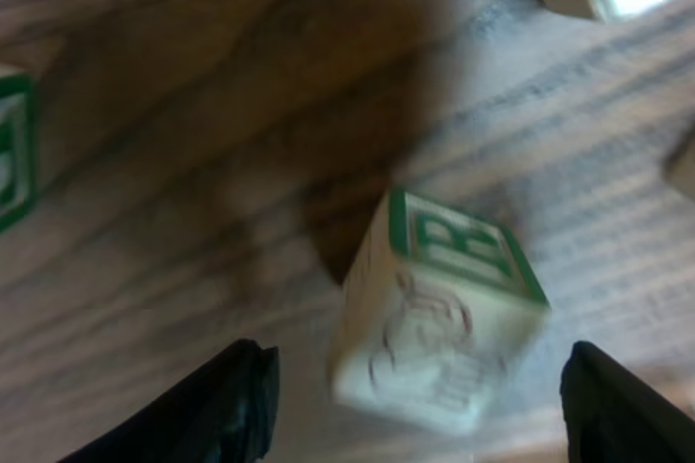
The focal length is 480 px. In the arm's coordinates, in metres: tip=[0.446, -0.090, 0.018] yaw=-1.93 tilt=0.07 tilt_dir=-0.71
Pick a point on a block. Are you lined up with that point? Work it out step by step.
Block: at (447, 309)
Going straight down, the gripper lands at: (398, 368)
Gap right in the picture ≈ 0.008 m
Gap up in the picture ≈ 0.022 m
Picture right, in the arm's axes = (cos(yaw), sin(yaw)) = (cos(-1.93), sin(-1.93)) = (-0.352, -0.936)
Picture up, in the arm's axes = (-sin(yaw), cos(yaw)) = (0.936, -0.352)
Move = gap right × picture right + gap up × picture up = 0.008 × (-0.352, -0.936) + 0.022 × (0.936, -0.352) = (0.018, -0.015) m
New position = tip + move = (0.446, -0.090) + (0.018, -0.015) = (0.464, -0.105) m
Length of the move = √(0.018² + (-0.015)²) = 0.023 m
Lined up (within 0.02 m)? 0.023 ≥ 0.02, so no
